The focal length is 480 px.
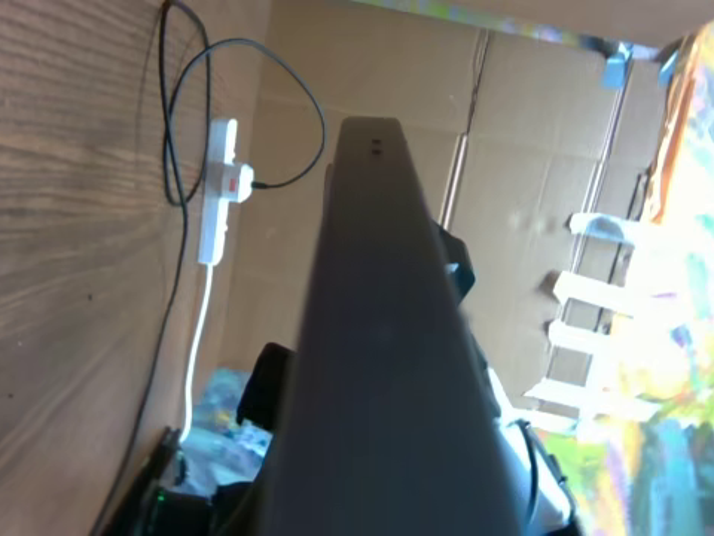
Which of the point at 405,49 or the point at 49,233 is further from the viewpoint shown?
the point at 405,49

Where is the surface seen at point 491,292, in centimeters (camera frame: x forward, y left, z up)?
(110.2, -29.8, -5.5)

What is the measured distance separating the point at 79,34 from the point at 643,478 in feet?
4.75

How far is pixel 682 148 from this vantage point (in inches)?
42.29

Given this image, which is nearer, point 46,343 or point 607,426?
point 46,343

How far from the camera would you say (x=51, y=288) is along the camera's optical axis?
285mm

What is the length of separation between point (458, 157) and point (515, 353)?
0.47 metres

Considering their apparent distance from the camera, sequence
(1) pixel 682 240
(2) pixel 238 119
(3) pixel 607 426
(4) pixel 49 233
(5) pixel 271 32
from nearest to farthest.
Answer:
(4) pixel 49 233, (2) pixel 238 119, (5) pixel 271 32, (1) pixel 682 240, (3) pixel 607 426

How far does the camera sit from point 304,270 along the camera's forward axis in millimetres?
1061

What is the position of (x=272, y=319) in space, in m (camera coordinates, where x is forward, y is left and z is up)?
(1.076, 0.190, -0.115)

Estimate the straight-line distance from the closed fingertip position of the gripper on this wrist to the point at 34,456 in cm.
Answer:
29.8

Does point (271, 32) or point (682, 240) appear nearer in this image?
point (271, 32)

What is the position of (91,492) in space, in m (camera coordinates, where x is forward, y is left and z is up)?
(0.406, 0.233, -0.197)

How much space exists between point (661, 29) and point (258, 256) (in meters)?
0.90

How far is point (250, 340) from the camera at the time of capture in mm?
1081

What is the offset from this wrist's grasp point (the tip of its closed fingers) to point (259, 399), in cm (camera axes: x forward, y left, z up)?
(17.9, 4.9, -4.2)

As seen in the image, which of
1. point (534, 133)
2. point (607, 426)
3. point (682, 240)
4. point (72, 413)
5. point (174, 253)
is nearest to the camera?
point (72, 413)

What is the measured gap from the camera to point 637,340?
3.777 ft

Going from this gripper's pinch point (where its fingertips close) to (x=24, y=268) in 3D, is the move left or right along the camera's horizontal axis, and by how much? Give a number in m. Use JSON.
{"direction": "left", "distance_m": 0.176}

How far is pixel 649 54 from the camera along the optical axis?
103.4 cm

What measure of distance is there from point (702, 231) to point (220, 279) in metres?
1.05

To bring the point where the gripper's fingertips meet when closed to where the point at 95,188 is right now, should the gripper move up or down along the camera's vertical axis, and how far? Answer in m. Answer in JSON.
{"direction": "up", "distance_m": 0.089}

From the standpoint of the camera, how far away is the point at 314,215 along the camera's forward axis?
1043 millimetres

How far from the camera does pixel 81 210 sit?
1.011 feet

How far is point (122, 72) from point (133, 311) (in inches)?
8.40

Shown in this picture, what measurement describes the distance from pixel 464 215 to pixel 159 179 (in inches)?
29.18

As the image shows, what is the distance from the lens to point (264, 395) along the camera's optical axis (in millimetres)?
271
